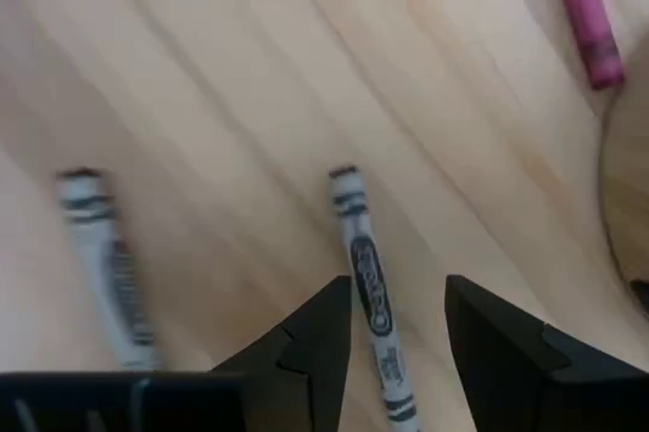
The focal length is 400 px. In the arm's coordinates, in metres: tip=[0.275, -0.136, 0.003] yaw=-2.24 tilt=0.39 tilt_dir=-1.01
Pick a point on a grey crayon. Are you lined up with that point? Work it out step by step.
Grey crayon: at (369, 278)
Spot straight below the gripper: (395, 282)
Error right in the image ≈ -0.010 m
Error up in the image ≈ 0.003 m
Image right, in the arm's axes = (cos(yaw), sin(yaw)) = (cos(-2.24), sin(-2.24)) = (-0.620, -0.784)
Image up, in the arm's axes = (-sin(yaw), cos(yaw)) = (0.784, -0.620)
Move = error right * image right + error up * image up = -0.010 * (-0.620, -0.784) + 0.003 * (0.784, -0.620) = (0.009, 0.006) m
New position = tip + move = (0.275, -0.136) + (0.009, 0.006) = (0.284, -0.130) m
Distance to move = sqrt(0.009^2 + 0.006^2) = 0.011 m
Lined up (within 0.02 m)? 0.011 < 0.02, so yes
